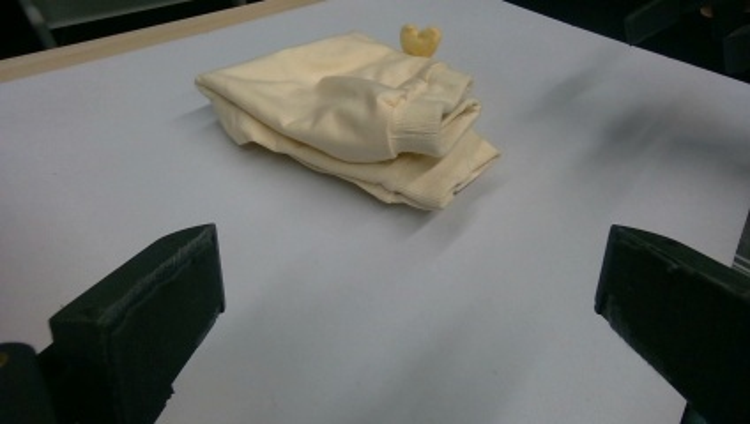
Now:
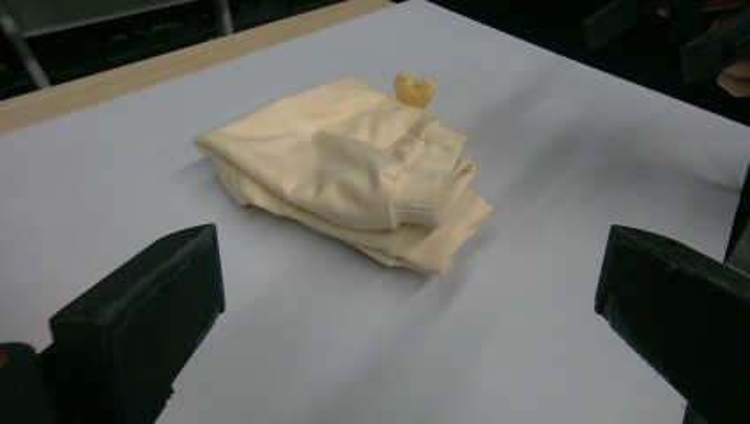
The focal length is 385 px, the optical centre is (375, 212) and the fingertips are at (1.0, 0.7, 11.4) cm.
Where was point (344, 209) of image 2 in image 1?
[340, 136]
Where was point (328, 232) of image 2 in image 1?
[326, 168]
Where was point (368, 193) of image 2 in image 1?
[365, 118]
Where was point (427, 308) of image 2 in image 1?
[426, 246]
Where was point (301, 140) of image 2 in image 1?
[303, 87]
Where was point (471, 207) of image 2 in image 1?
[475, 148]
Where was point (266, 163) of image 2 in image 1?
[264, 100]
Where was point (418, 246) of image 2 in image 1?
[417, 179]
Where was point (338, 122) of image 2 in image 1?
[342, 73]
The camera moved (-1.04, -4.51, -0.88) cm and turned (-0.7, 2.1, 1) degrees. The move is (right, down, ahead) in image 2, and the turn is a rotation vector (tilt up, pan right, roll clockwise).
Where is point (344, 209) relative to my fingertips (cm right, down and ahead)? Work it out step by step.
In image 1: (340, 136)
Lens distortion: small
With the camera's turn undone = (340, 136) rotated by (0.7, -2.1, -1) degrees = (324, 132)
Parallax in y = 132 − 209 = -77 px
Pixels from centre = 132 − 212 = -80 px
Depth = (focal length × move down − pixels from centre × move ahead) / parallax = (385 × (-4.51) − (-80) × (-0.88)) / (-77) = (-1736.35 − 70.4) / (-77) = -1806.75 / (-77) = 23.5 cm
Right of the camera = (x − centre x) × depth / focal length = (344 − 375) × 23.5 / 385 = -1.9 cm
Down from the camera = (y − centre y) × depth / focal length = (209 − 212) × 23.5 / 385 = -0.2 cm
From the fingertips = (right, down, depth) − fingertips = (-1.9, -0.2, 23.5) − (1.0, 0.7, 11.4) = (-2.9, -0.9, 12.1) cm
Between the fingers? no
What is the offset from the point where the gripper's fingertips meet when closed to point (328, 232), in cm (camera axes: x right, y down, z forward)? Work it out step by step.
In image 1: (326, 168)
Lens distortion: small
With the camera's turn undone = (326, 168) rotated by (0.7, -2.1, -1) degrees = (311, 164)
Parallax in y = 164 − 232 = -68 px
Pixels from centre = 164 − 212 = -48 px
Depth = (focal length × move down − pixels from centre × move ahead) / parallax = (385 × (-4.51) − (-48) × (-0.88)) / (-68) = (-1736.35 − 42.24) / (-68) = -1778.59 / (-68) = 26.2 cm
Right of the camera = (x − centre x) × depth / focal length = (328 − 375) × 26.2 / 385 = -3.2 cm
Down from the camera = (y − centre y) × depth / focal length = (232 − 212) × 26.2 / 385 = 1.4 cm
From the fingertips = (right, down, depth) − fingertips = (-3.2, 1.4, 26.2) − (1.0, 0.7, 11.4) = (-4.2, 0.7, 14.8) cm
Between the fingers? no
